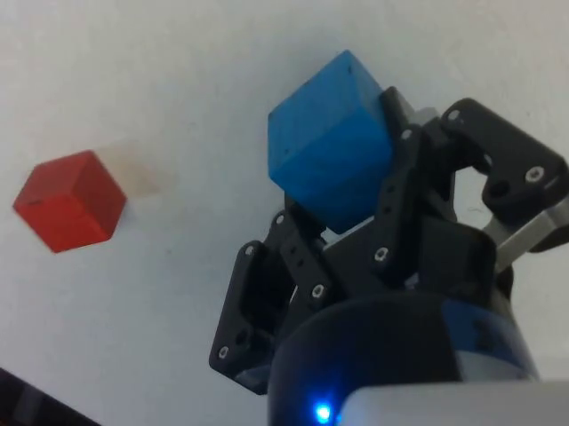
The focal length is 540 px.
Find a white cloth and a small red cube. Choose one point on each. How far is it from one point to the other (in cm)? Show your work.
White cloth: pixel (179, 80), depth ≈ 36.2 cm
Small red cube: pixel (71, 201), depth ≈ 37.1 cm
Difference in the image plane ≈ 11.0 cm
Depth difference = 37.1 − 36.2 = 0.9 cm
Straight-line distance = √(difference in the image plane² + depth difference²) = √(11.0² + 0.9²) = 11.0 cm
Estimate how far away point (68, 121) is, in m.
0.387
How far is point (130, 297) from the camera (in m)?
0.523
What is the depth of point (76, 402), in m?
0.667
